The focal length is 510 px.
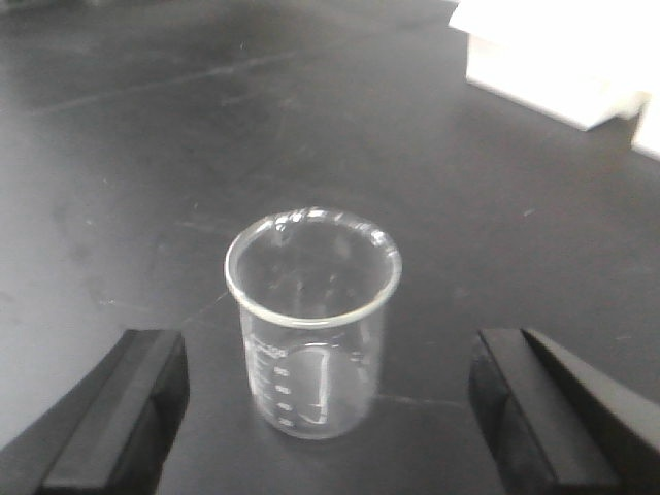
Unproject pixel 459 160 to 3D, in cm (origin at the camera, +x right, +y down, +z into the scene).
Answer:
(9.4, -5.1, 36.7)

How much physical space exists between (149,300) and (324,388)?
114 millimetres

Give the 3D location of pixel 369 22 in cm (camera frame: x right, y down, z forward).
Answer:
(5.0, -25.4, 62.4)

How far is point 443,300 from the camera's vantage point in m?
0.257

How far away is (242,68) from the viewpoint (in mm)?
502

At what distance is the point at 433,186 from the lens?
13.40 inches

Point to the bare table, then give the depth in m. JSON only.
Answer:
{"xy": [155, 134], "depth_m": 0.394}

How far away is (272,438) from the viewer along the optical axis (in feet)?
0.650

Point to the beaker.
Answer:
[312, 320]

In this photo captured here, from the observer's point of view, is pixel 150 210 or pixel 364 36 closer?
pixel 150 210

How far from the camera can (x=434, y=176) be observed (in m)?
0.350

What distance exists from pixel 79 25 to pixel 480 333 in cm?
64.8

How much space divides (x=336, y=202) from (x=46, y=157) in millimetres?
212

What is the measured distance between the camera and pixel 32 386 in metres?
0.216

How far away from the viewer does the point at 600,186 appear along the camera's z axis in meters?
0.340

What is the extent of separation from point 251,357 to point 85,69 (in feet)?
1.377

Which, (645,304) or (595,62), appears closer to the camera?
(645,304)

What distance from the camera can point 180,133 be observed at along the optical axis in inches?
15.52
